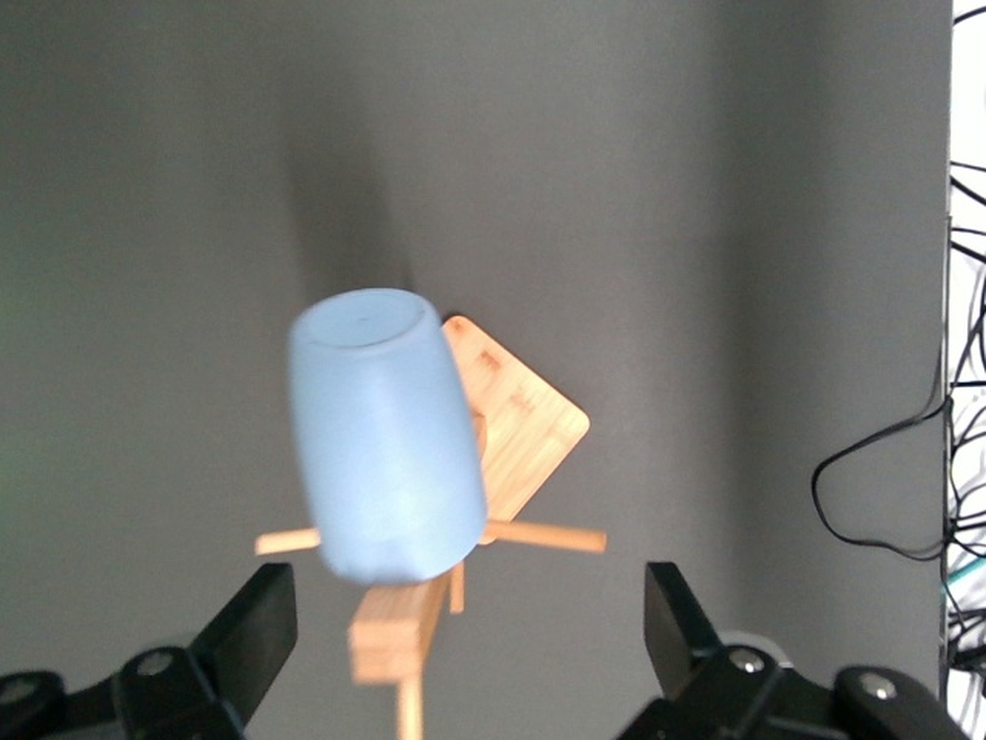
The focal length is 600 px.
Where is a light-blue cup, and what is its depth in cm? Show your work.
Location: (385, 440)
Edges: (355, 292), (413, 582)
Size in the image = sqrt((413 - 355)**2 + (582 - 292)**2) = 296 px
Real size ~ 11.5 cm
Distance from the camera = focal length * real size / size in the image = 600 * 11.5 / 296 = 23.3 cm
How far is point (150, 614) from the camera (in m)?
0.605
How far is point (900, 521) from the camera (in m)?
0.567
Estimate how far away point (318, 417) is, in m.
0.216
